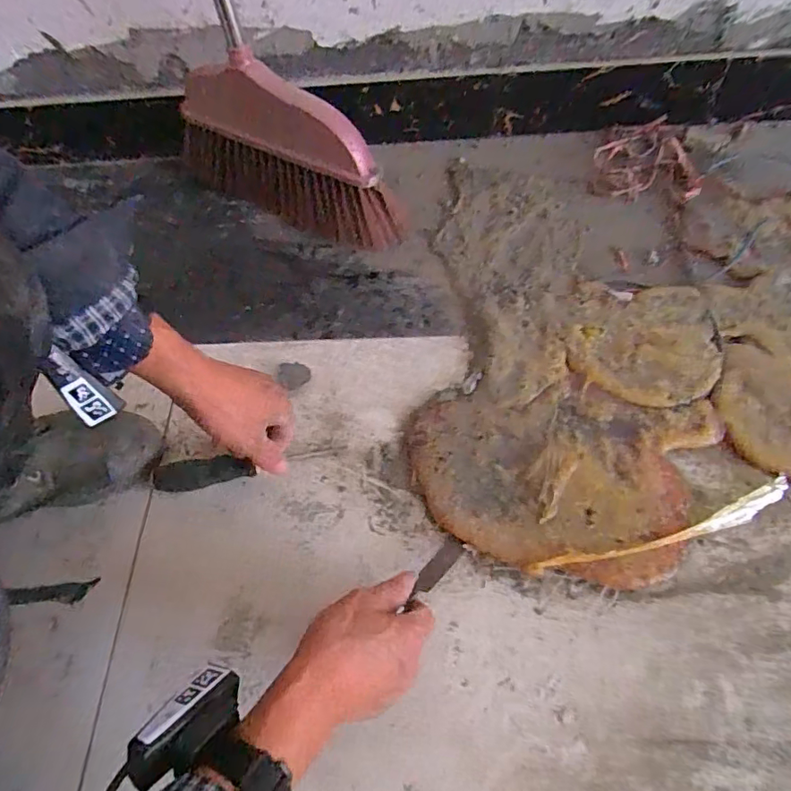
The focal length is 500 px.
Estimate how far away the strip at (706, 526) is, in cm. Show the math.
Edge pixels: (533, 574), (788, 484)
Actual size ~ 24.5 cm
Apparent size = sqrt((788 - 533)**2 + (574 - 484)**2) = 270 px
Depth = focal length * actual size / apparent size = 500 * 24.5 / 270 = 45.4 cm
